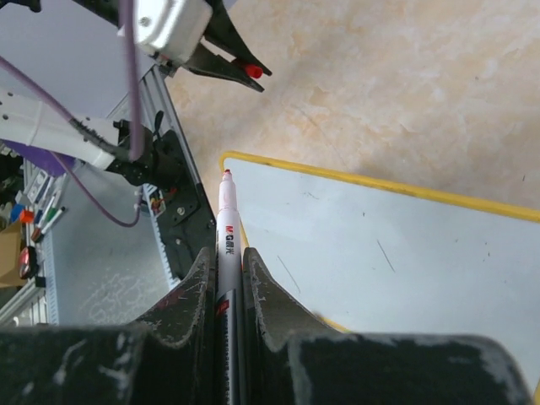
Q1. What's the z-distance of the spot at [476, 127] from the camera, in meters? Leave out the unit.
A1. 0.420

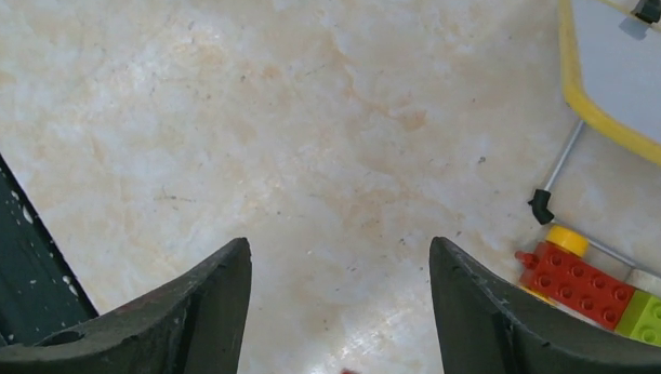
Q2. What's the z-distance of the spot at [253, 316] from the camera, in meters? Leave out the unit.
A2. 0.348

